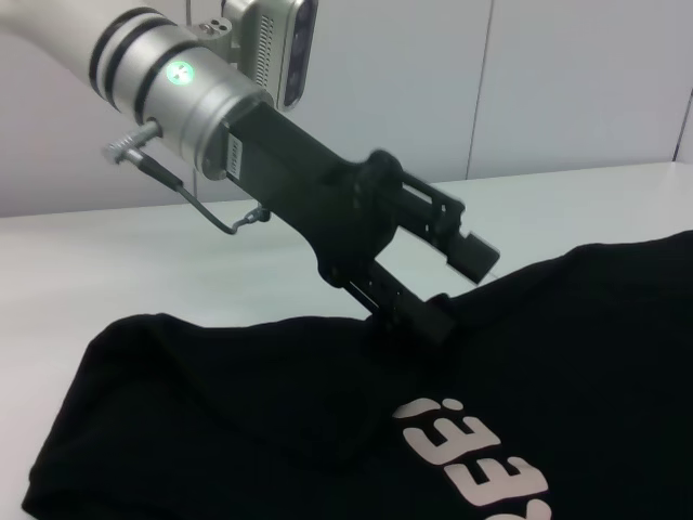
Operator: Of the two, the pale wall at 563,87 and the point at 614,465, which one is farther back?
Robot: the pale wall at 563,87
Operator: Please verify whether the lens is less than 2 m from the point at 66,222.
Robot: yep
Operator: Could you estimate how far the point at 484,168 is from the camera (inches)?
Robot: 38.7 in
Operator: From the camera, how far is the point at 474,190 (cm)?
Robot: 88.6 cm
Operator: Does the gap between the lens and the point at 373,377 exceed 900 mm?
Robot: nope
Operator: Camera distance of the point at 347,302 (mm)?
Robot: 562 mm
